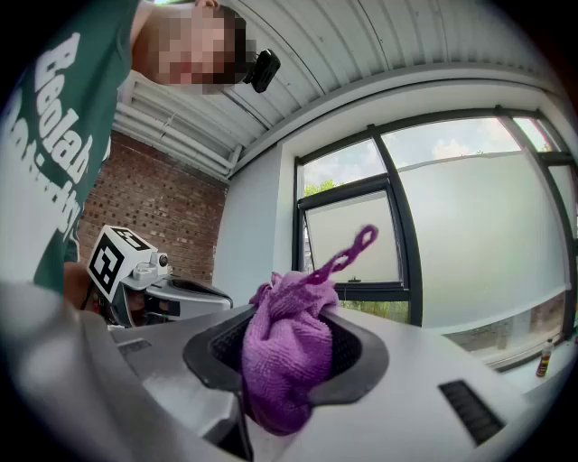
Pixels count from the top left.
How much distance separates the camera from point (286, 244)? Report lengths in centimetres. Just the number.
118.5
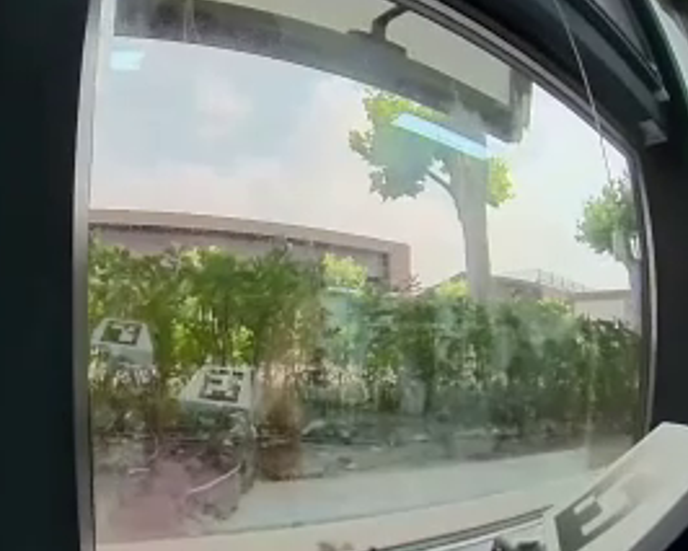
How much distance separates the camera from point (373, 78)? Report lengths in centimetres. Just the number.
41.8
